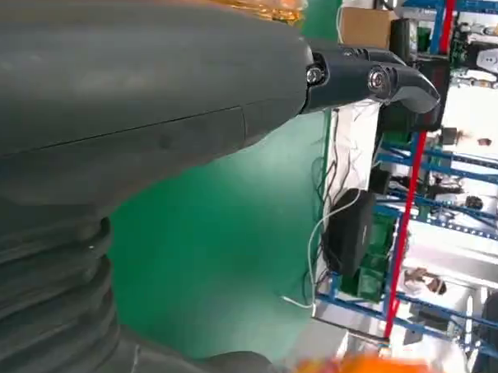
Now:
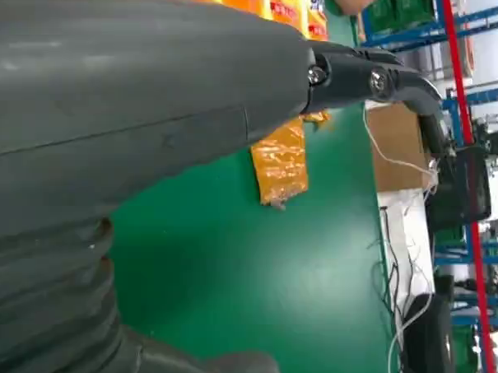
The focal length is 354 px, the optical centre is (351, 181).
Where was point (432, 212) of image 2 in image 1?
[387, 113]
